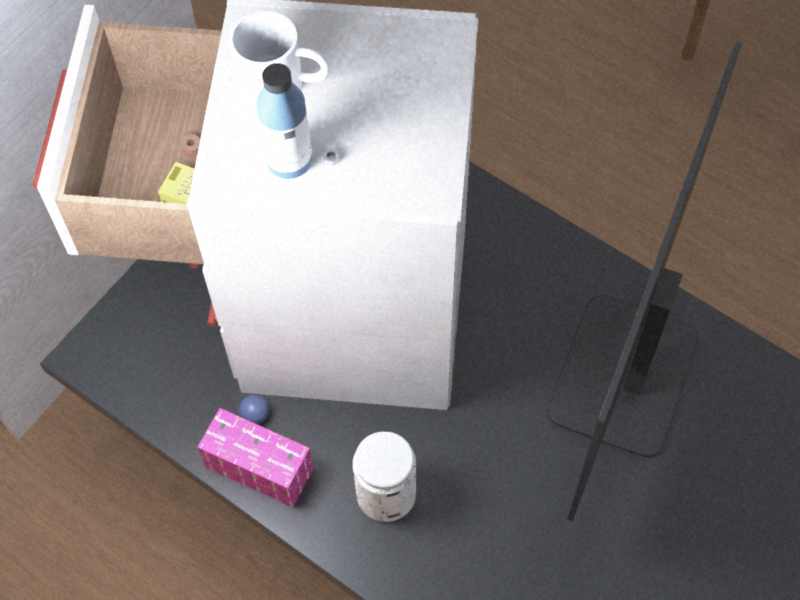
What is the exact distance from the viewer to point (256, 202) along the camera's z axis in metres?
1.499

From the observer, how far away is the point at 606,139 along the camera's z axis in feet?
9.837

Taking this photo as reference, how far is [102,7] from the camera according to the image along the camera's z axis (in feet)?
7.016

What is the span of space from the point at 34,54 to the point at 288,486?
0.780m

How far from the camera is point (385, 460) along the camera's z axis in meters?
1.760

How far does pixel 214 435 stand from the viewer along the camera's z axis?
72.54 inches

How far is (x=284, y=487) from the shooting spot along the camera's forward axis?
1811 millimetres

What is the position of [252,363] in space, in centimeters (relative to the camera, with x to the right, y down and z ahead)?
(-20.2, 8.7, 186.2)

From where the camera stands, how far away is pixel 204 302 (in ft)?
6.645

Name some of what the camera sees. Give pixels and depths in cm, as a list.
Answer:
- gear (190, 141): 172.8 cm
- ball (254, 409): 190.1 cm

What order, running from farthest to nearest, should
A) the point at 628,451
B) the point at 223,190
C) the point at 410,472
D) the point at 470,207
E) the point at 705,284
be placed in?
the point at 705,284 > the point at 470,207 > the point at 628,451 > the point at 410,472 > the point at 223,190

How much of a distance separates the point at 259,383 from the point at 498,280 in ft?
1.289

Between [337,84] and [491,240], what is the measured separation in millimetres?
563

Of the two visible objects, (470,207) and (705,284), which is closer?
(470,207)

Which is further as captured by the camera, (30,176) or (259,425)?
(30,176)

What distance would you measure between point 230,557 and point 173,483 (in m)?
0.190

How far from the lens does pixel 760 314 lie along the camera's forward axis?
2796 millimetres

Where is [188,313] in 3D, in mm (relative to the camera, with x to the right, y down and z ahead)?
(-313, 20, 2017)
